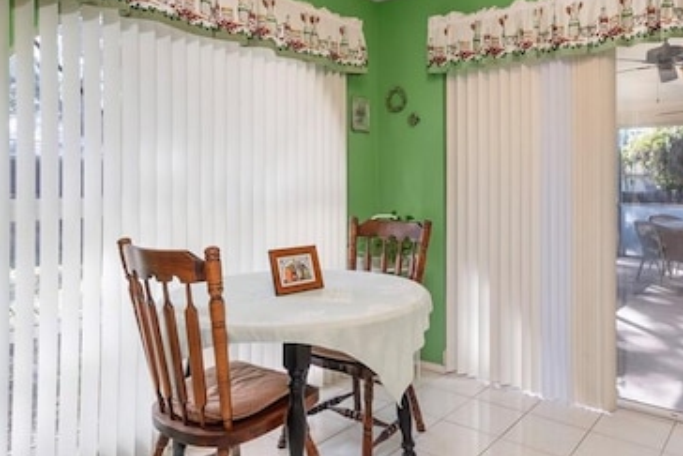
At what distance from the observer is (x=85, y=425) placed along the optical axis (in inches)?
91.6

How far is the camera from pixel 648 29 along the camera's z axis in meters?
2.33

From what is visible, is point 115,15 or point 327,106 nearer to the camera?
point 115,15

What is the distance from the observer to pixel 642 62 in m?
2.57

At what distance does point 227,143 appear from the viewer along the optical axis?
8.96ft

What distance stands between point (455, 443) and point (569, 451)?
0.54 m

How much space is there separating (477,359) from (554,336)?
546 millimetres

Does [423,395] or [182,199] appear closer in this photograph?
[182,199]

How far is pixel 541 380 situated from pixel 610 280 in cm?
73

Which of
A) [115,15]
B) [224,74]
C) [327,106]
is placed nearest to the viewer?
[115,15]

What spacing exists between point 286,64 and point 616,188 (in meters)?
2.01

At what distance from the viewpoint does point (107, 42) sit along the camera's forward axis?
2250mm

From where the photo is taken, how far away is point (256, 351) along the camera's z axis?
2.97m

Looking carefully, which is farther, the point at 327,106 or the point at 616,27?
the point at 327,106

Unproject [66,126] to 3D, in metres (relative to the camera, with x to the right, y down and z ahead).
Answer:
(-1.08, -0.41, 2.16)

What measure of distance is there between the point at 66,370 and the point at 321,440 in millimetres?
1183

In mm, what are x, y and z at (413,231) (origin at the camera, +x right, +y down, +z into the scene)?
(389, 12, 2683)

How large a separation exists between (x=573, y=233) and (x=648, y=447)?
1091 millimetres

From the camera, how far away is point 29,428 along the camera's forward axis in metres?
2.18

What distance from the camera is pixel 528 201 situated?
9.72 feet

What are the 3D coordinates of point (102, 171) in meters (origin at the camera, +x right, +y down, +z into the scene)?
(-0.98, -0.25, 2.28)

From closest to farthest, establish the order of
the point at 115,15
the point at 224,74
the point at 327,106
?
the point at 115,15 → the point at 224,74 → the point at 327,106

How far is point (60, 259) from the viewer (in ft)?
7.24
